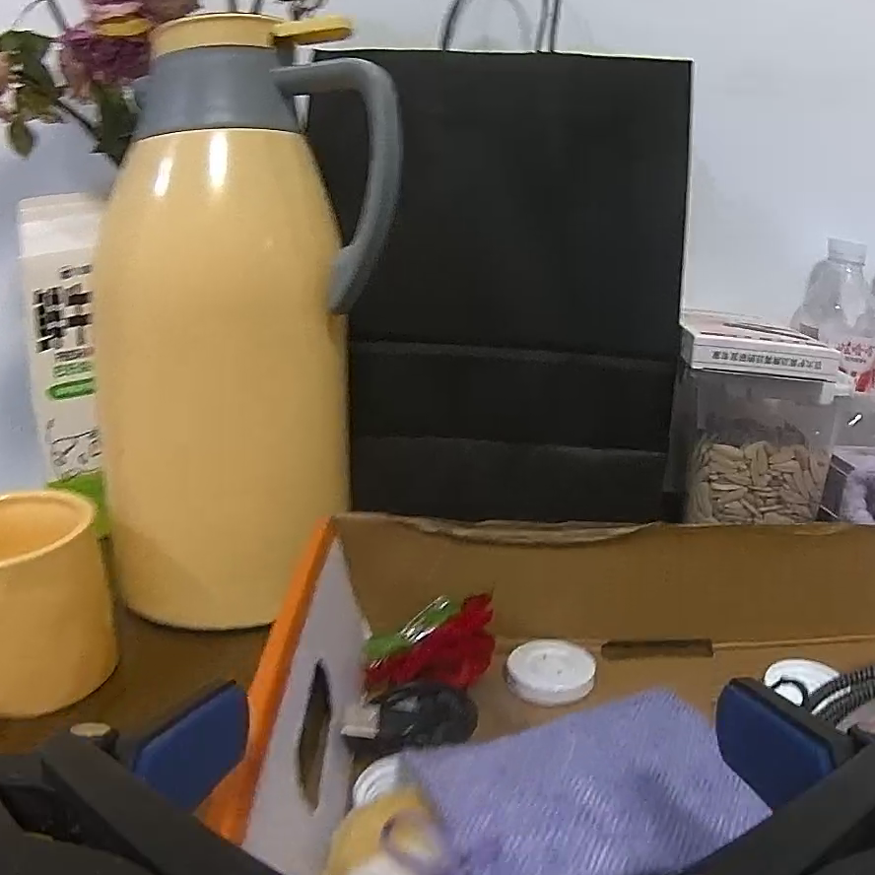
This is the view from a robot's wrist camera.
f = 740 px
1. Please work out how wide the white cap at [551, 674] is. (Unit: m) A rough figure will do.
0.04 m
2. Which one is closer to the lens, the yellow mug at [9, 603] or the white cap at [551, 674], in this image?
the yellow mug
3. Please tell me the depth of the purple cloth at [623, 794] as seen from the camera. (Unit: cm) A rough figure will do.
18 cm
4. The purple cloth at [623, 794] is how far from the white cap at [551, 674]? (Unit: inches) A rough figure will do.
6 in
